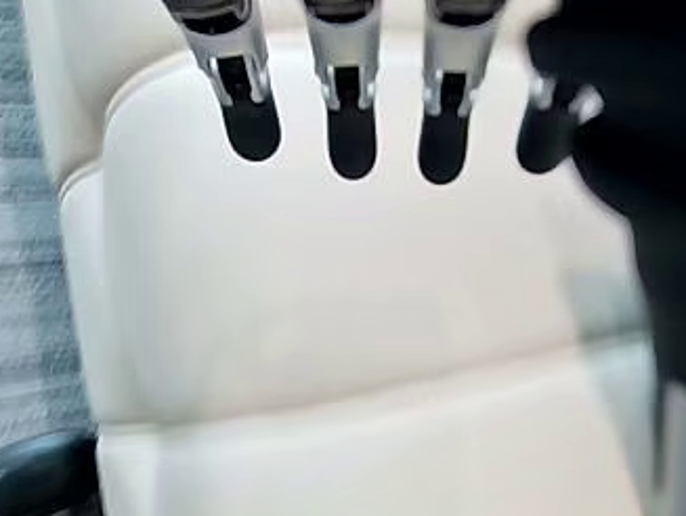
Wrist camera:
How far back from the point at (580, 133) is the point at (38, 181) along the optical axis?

My estimate is 22.6 inches.

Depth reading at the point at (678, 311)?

The camera is 2.6 inches from the point at (678, 311).

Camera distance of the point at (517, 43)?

Somewhere near 11.1 inches.

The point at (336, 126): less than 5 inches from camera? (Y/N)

N

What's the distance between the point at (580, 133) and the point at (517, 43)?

My estimate is 8.9 inches.

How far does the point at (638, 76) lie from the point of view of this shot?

2.4 inches or so.

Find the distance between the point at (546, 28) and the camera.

Approximately 2.8 inches.

